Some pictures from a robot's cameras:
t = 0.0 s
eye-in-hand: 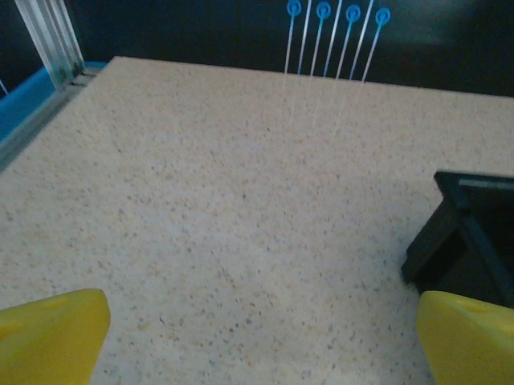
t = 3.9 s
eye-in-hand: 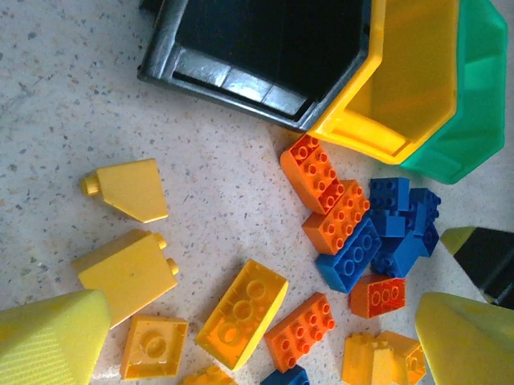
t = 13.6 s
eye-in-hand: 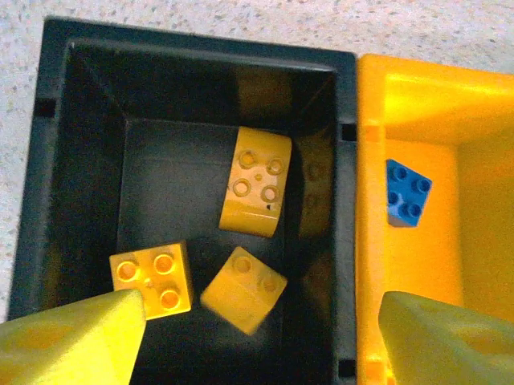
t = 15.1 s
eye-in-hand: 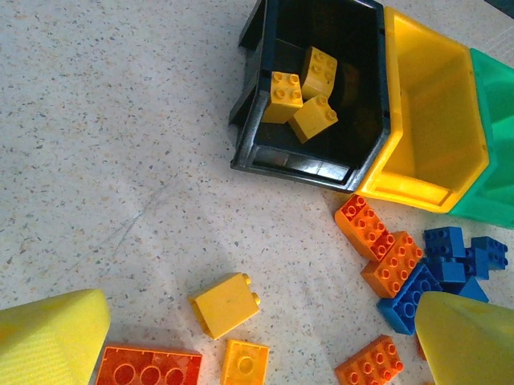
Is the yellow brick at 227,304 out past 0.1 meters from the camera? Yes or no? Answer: yes
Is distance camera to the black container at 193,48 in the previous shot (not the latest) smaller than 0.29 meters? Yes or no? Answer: yes
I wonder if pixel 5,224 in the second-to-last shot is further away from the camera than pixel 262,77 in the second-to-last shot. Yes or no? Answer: yes
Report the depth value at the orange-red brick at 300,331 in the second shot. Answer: That's 0.246 meters.
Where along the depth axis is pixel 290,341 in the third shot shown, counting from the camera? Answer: It's 0.168 meters away.
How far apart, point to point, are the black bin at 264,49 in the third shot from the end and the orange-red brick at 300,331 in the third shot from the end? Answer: Straight line: 0.223 meters.
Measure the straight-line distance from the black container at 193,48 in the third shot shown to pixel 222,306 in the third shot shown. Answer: Estimated: 0.122 meters.
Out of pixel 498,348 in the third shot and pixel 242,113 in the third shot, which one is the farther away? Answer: Pixel 242,113 in the third shot is deeper.
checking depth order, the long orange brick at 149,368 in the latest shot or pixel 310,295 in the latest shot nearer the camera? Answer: The long orange brick at 149,368 in the latest shot is in front.
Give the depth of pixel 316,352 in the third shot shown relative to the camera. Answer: About 0.130 meters.
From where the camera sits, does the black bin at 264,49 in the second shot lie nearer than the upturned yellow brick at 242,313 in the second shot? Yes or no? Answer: no
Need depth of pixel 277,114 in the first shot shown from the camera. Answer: About 0.373 meters.
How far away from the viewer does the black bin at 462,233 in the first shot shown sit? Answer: About 0.170 meters.
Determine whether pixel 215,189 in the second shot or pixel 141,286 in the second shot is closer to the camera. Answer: Pixel 141,286 in the second shot, it seems.
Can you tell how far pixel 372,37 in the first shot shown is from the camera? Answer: That's 0.405 meters.
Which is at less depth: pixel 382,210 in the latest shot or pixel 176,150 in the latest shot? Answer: Pixel 176,150 in the latest shot sits closer.
